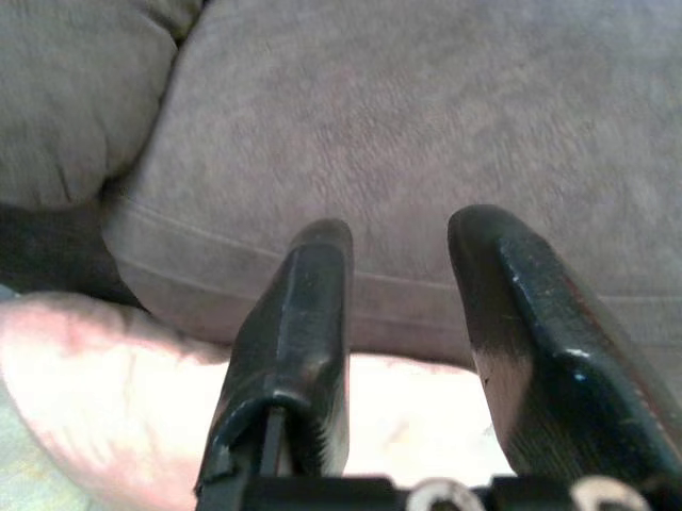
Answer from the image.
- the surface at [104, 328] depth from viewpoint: 35.1 centimeters
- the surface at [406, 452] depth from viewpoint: 30.5 centimeters
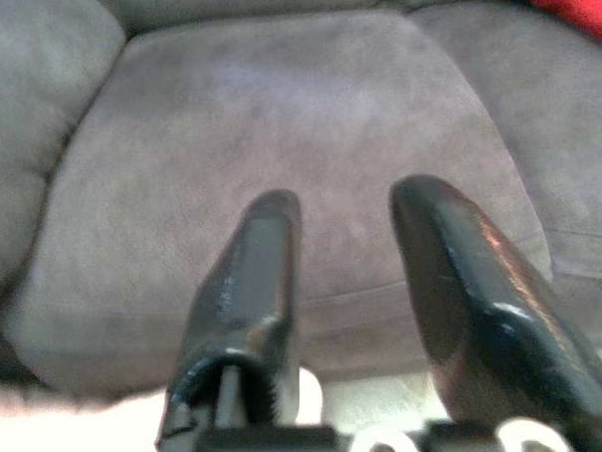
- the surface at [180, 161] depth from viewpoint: 39.4 centimeters
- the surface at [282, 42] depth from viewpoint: 54.6 centimeters
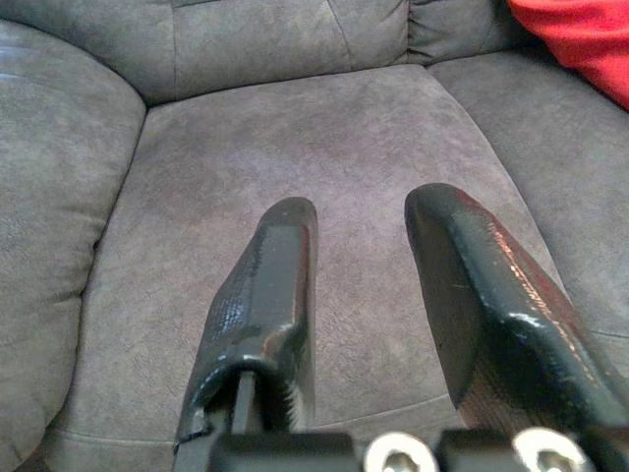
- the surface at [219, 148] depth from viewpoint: 50.8 centimeters
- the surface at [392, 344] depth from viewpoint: 35.8 centimeters
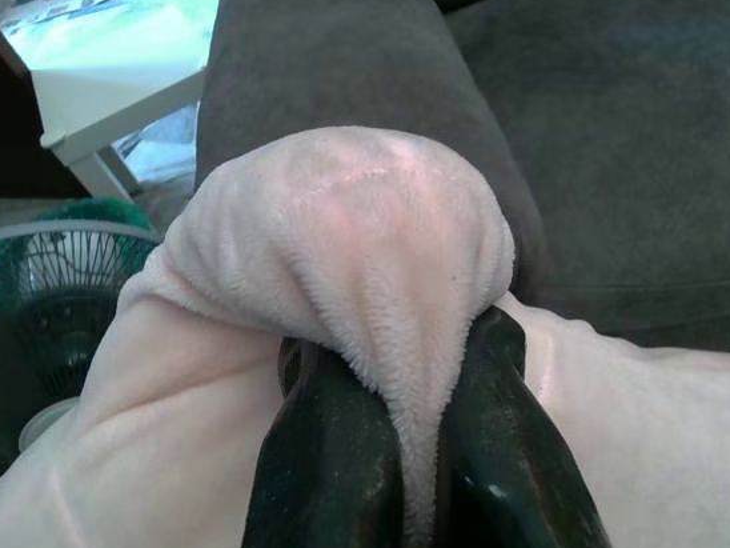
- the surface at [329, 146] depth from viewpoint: 8.3 centimeters
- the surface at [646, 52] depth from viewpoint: 57.5 centimeters
